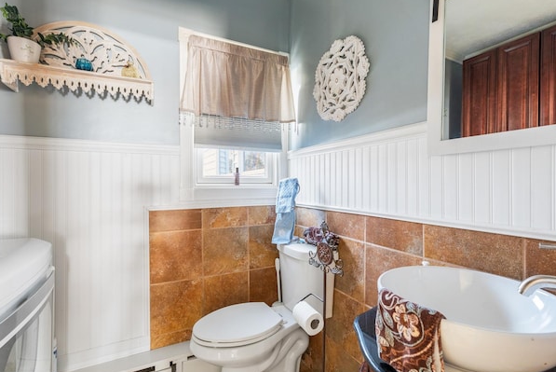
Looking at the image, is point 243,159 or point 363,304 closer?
point 363,304

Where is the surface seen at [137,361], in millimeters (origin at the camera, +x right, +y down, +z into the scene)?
(-768, 955, 1419)

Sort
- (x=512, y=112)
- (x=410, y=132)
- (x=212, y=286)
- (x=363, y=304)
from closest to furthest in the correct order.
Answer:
1. (x=512, y=112)
2. (x=410, y=132)
3. (x=363, y=304)
4. (x=212, y=286)

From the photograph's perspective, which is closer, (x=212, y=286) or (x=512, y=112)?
(x=512, y=112)

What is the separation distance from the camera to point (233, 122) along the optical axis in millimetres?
1782

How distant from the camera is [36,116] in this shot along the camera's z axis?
1304 mm

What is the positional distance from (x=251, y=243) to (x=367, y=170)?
93 centimetres

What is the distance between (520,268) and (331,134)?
101 cm

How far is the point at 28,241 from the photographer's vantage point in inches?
45.1

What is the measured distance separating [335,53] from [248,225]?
1175mm

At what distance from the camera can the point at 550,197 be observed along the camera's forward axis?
2.41 feet

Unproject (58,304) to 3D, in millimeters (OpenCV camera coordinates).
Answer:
(-1120, 603, 1323)

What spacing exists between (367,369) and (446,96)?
3.08 ft

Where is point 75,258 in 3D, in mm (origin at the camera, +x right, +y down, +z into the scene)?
(-1059, 381, 1363)

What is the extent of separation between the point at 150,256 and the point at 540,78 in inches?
71.5

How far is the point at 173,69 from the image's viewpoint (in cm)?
159

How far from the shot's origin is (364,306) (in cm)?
127

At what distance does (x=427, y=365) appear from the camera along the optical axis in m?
0.53

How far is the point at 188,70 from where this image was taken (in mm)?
1611

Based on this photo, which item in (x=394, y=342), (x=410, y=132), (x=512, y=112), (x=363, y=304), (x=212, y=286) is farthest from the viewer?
(x=212, y=286)

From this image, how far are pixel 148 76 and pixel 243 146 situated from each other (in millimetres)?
694

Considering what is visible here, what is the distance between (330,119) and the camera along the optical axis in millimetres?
1512
